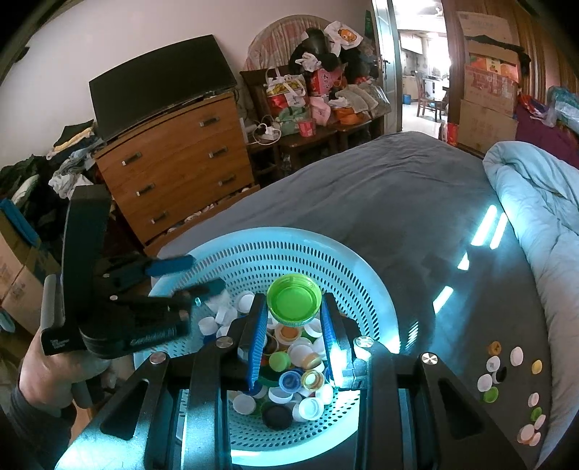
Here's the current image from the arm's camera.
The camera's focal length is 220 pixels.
Input: Depth to pixel (283, 172), please. Report lengths in millimetres.
Output: 1414 millimeters
Input: Pixel (283, 172) from pixel (278, 64), distance in millimetres?
Output: 880 millimeters
Input: How do pixel (470, 258) and pixel (278, 64) compare, which is closer to the camera?
Output: Pixel (470, 258)
Input: Work out whether pixel (183, 100) or pixel (368, 312) is the more distant one.
Output: Pixel (183, 100)
